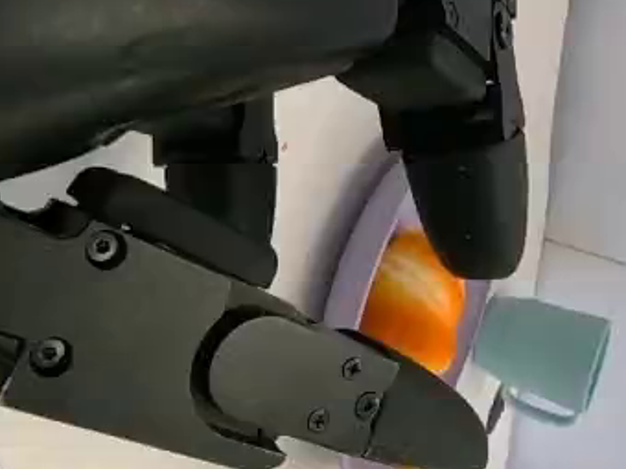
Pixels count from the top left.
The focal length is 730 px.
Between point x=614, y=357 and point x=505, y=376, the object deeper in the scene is point x=614, y=357.
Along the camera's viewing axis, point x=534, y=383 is 22.2 inches out.
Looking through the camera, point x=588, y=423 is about 30.5 inches away.
